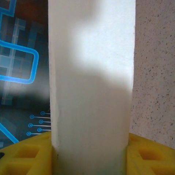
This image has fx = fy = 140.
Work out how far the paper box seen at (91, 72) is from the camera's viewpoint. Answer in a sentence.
The range from the camera to the paper box seen at (91, 72) is 6.5 centimetres.
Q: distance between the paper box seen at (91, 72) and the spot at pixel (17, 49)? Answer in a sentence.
The spot at pixel (17, 49) lies at a distance from the paper box seen at (91, 72) of about 51.7 centimetres.
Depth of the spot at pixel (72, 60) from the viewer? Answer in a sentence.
Looking through the camera, the spot at pixel (72, 60) is about 6.4 centimetres away.
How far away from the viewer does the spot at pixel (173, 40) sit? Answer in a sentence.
The z-distance from the camera to the spot at pixel (173, 40) is 22.4 centimetres.
